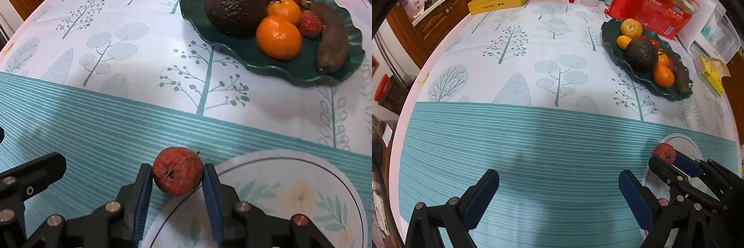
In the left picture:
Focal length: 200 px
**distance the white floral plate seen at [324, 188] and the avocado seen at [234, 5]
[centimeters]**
~17.4 cm

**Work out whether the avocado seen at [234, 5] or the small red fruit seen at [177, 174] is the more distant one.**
the avocado

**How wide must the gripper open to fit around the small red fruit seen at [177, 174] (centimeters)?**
~2.8 cm

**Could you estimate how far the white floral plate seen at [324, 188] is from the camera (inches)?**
~4.6 in

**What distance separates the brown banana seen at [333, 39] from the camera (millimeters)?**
~136 mm

